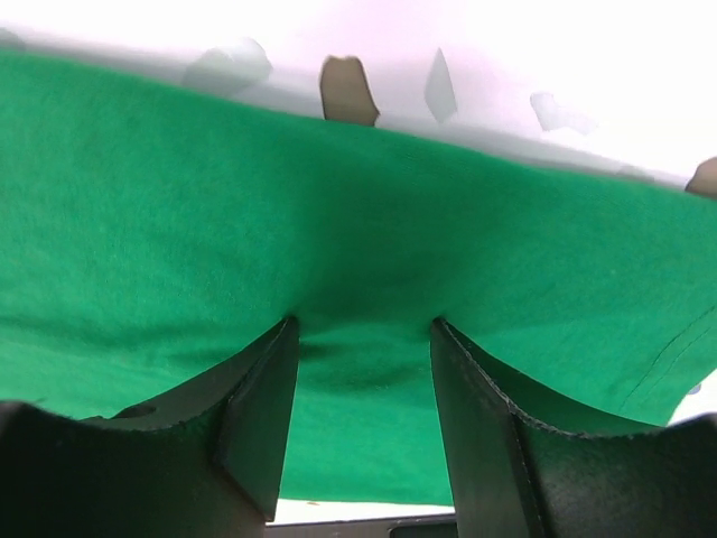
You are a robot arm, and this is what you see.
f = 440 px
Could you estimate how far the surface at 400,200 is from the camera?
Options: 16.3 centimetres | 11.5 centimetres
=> 11.5 centimetres
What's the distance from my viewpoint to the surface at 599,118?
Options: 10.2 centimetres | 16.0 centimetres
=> 10.2 centimetres
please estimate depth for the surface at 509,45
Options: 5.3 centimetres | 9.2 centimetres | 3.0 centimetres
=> 9.2 centimetres
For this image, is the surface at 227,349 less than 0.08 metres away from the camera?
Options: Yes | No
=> No
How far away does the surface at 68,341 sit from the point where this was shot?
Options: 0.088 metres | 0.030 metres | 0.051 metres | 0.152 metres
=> 0.152 metres
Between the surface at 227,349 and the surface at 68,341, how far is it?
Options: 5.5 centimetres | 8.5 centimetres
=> 5.5 centimetres
